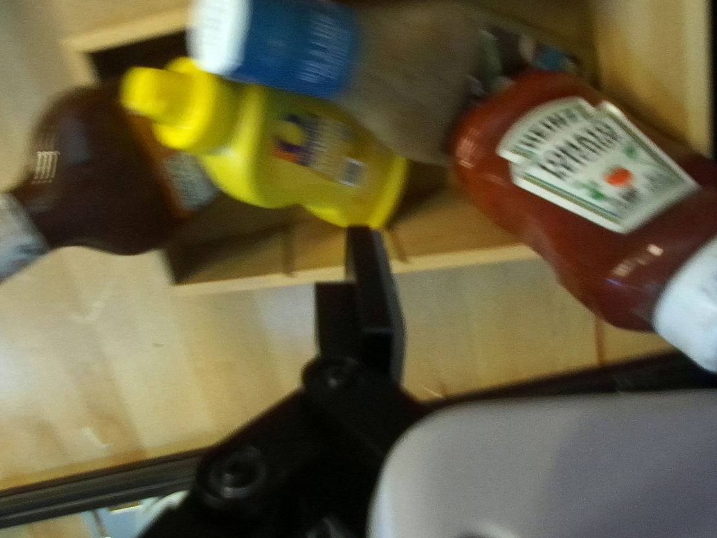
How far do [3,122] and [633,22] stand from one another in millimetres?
343

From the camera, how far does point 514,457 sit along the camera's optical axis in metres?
0.087

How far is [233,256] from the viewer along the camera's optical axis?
39.2 centimetres

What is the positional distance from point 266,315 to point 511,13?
24.2cm

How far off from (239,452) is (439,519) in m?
0.038

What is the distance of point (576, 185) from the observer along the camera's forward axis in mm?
282

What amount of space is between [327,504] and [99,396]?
1.326 ft

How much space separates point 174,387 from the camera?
0.477 metres

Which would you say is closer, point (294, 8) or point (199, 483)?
point (199, 483)

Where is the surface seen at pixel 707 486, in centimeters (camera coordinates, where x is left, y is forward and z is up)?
(-3.9, 8.1, -2.4)

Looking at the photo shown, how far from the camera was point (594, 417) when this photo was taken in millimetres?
94

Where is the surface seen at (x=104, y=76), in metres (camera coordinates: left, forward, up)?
(0.125, 0.319, 0.095)

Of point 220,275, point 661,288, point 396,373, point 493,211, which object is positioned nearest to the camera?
point 396,373

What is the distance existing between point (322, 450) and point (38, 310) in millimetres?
390

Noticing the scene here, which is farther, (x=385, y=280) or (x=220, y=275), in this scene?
(x=220, y=275)

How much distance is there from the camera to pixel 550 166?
0.955 feet

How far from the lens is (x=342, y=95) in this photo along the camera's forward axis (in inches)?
11.69

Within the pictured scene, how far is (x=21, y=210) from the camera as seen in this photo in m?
0.280

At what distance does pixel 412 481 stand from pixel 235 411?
1.397 ft

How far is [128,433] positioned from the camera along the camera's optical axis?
49.0cm

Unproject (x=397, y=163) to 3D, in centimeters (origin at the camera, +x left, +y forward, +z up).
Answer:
(-2.1, 37.1, 5.8)

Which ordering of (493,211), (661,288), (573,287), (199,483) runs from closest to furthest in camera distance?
(199,483)
(661,288)
(573,287)
(493,211)

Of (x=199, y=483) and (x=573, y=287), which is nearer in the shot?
(x=199, y=483)
